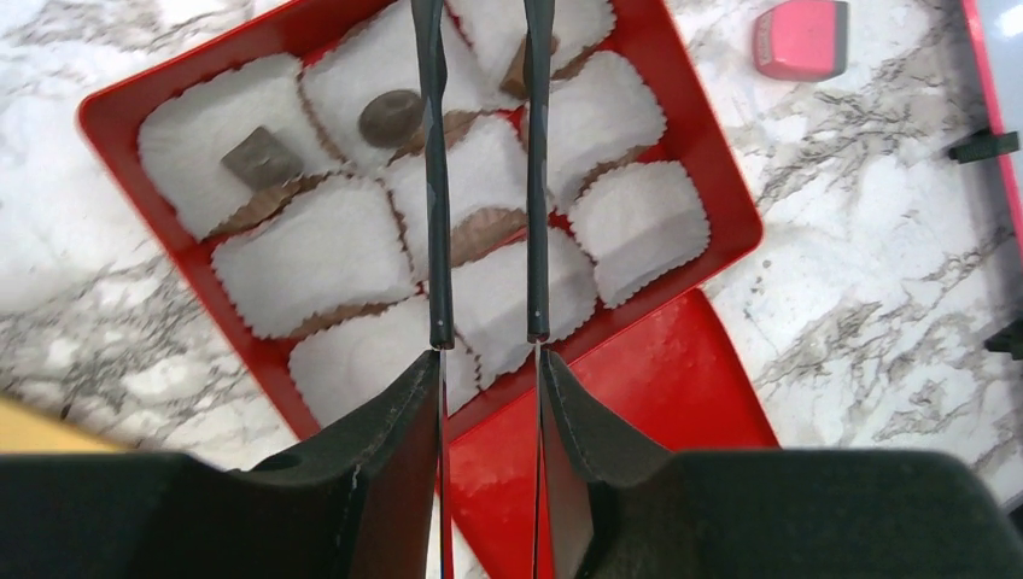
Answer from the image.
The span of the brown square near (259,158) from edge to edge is 2.7 cm.
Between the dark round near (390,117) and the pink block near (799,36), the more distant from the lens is the pink block.
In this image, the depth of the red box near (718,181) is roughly 28.1 cm.
